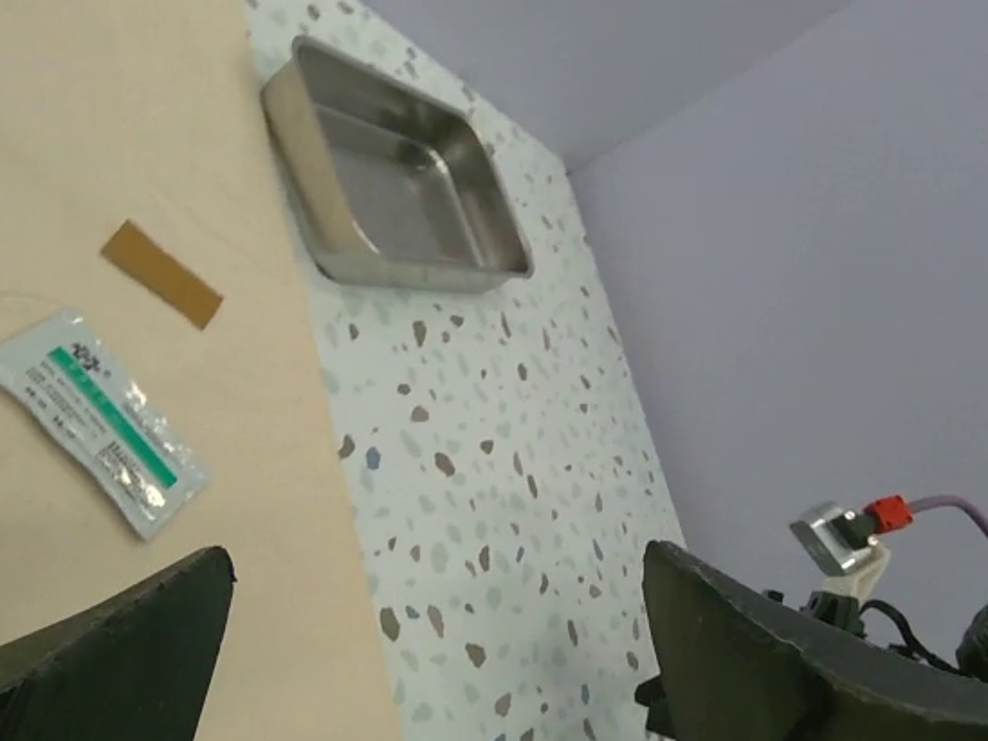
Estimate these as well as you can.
Q: Tell the distance of the fingers tips to the brown strip. (Unit: mm) Tell me briefly.
A: Estimated at 263 mm.
